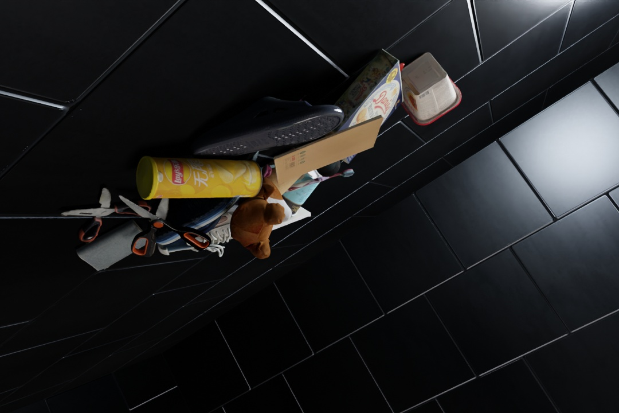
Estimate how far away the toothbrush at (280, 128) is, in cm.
102.5
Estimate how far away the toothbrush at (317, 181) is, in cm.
124.9
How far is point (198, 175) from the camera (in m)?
0.876
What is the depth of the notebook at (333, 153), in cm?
98.9
